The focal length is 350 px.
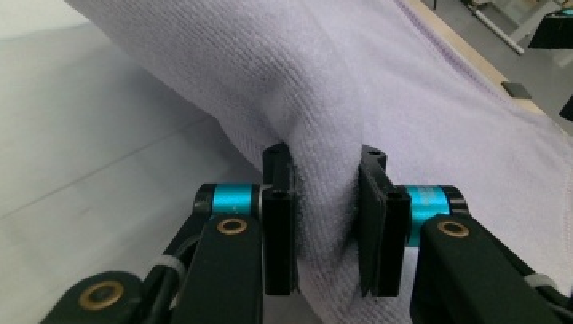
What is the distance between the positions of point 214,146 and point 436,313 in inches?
3.66

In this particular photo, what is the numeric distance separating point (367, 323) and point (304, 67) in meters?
0.07

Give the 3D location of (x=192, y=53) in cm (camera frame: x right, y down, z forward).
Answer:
(-2.4, -2.7, 8.7)

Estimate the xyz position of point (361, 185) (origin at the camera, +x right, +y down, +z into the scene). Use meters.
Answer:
(0.019, 0.006, 0.088)

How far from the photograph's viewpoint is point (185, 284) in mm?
55

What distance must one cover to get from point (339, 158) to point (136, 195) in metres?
0.07

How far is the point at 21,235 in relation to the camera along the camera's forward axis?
9.0 centimetres

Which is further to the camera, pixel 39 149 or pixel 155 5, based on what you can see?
pixel 39 149

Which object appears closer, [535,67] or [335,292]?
[335,292]

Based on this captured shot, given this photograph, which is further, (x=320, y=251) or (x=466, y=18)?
(x=466, y=18)

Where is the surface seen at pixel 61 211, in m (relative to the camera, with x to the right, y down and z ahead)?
(-0.063, 0.014, 0.097)

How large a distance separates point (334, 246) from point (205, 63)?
0.185 ft

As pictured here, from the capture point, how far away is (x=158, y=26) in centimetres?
8.4

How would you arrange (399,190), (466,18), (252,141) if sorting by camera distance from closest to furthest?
(399,190), (252,141), (466,18)

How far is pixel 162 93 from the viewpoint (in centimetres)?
13.6

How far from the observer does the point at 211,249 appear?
0.06m

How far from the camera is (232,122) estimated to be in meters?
0.10

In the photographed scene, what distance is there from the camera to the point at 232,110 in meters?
0.10

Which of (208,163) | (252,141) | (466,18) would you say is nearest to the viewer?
(252,141)

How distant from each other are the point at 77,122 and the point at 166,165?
32 mm

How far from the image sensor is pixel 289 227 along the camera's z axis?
76 millimetres

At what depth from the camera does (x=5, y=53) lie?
11.5cm

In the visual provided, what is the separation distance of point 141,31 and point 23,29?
7.1cm
